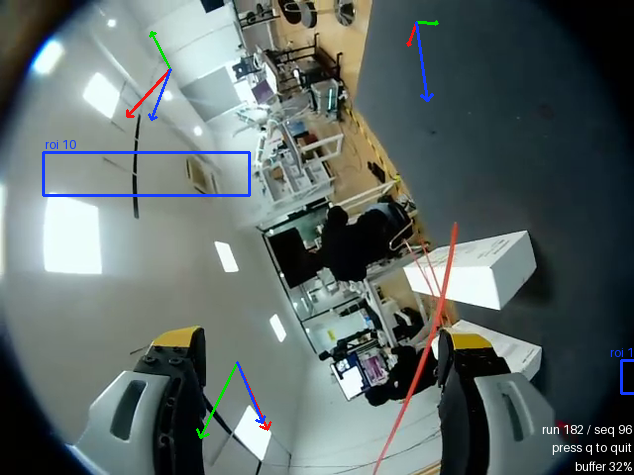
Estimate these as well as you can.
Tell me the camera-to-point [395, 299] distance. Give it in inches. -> Approx. 152.3 inches
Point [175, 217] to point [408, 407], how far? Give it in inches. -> Approx. 168.2 inches
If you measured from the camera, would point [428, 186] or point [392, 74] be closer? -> Point [392, 74]
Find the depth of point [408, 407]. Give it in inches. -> Approx. 83.1 inches
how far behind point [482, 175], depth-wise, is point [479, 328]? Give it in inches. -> Approx. 4.4 inches
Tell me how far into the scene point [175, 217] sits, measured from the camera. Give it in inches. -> Approx. 93.5 inches
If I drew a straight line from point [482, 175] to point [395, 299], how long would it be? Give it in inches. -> Approx. 158.3 inches
